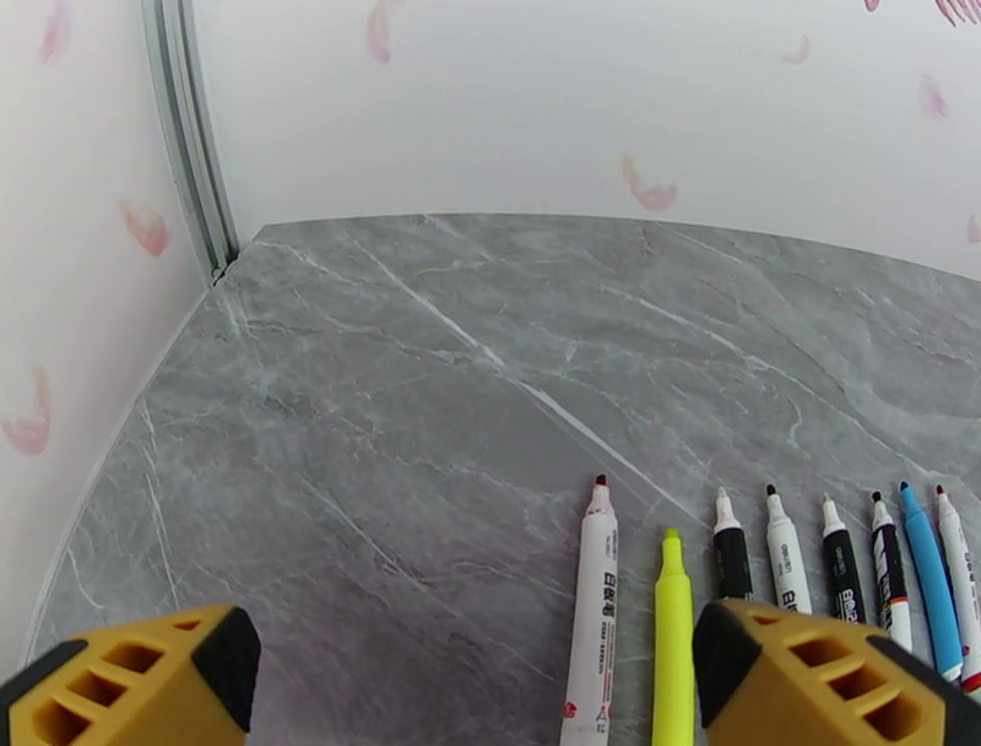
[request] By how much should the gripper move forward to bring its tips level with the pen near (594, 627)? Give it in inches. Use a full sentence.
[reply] The axial distance from the jaws to the pen near (594, 627) is 2.0 inches.
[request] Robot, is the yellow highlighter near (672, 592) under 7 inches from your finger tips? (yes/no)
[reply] yes
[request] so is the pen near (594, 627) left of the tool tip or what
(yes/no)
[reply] no
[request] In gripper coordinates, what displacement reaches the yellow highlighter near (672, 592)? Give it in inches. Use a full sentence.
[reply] The TCP reaches the yellow highlighter near (672, 592) after a tool-frame translation of 2.9 inches to the right, 2.7 inches down and 2.5 inches forward.
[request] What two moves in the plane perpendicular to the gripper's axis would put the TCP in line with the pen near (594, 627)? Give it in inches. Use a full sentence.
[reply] In the gripper frame, pointing the fingers straight at the pen near (594, 627) calls for a shift of 1.5 inches to the right and 2.7 inches down.
